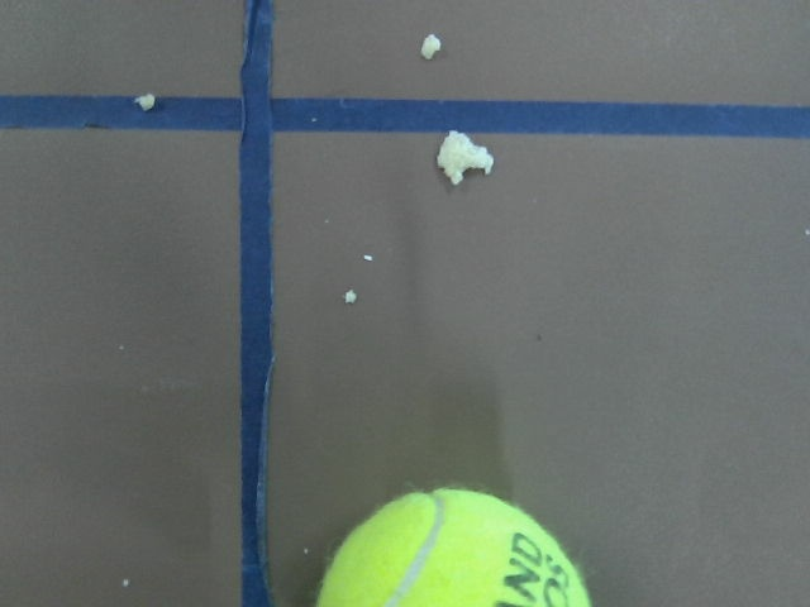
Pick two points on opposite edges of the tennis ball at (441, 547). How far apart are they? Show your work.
Real size: about 5.5 cm
Opposite edges: (341, 547), (561, 547)
Size in the image = 561 - 341 = 220 px
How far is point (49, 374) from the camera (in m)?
0.18
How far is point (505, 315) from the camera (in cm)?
18.1
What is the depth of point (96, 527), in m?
0.18
